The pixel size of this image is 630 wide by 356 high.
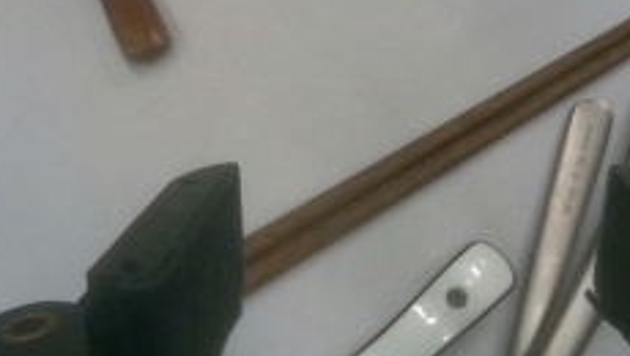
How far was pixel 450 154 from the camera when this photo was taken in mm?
178

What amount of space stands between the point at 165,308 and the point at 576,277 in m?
0.13

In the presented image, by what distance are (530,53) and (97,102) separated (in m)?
0.14

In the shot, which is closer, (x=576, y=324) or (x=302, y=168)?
(x=576, y=324)

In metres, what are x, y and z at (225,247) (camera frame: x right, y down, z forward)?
(-0.013, 0.010, 0.090)

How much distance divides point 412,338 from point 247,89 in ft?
0.30

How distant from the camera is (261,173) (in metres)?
0.18

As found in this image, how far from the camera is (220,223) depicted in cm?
8.9

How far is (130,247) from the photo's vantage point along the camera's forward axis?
7.5 centimetres

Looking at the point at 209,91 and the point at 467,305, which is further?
the point at 209,91

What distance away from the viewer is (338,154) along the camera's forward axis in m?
0.18

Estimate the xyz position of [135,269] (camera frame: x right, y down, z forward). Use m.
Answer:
(-0.021, 0.011, 0.071)

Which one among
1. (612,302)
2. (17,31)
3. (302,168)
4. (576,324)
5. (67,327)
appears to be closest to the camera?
(67,327)

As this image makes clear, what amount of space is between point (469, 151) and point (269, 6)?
0.268 feet

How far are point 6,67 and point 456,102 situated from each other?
147mm

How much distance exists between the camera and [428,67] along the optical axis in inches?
7.37

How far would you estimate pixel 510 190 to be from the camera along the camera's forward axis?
175 millimetres

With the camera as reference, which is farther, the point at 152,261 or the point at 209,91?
the point at 209,91

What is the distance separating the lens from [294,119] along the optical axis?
0.617 feet

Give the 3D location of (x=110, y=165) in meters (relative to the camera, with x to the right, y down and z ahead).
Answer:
(-0.063, -0.004, 0.191)

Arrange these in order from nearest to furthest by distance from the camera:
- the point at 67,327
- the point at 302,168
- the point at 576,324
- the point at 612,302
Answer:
the point at 67,327
the point at 612,302
the point at 576,324
the point at 302,168

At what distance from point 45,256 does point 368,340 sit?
100 millimetres

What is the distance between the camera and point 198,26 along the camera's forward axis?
0.20m
